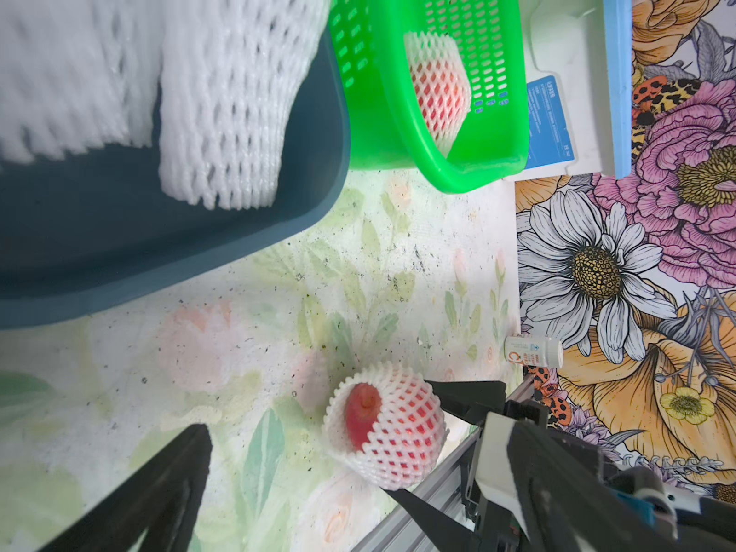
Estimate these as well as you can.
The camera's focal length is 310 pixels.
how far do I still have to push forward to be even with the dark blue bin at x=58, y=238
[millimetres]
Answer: about 47 millimetres
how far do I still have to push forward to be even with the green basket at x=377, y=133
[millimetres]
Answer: about 127 millimetres
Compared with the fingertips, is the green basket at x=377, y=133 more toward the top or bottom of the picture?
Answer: top
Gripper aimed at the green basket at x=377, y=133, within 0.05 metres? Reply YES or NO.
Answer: NO
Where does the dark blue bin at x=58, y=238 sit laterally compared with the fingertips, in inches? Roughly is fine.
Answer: left by 5 inches
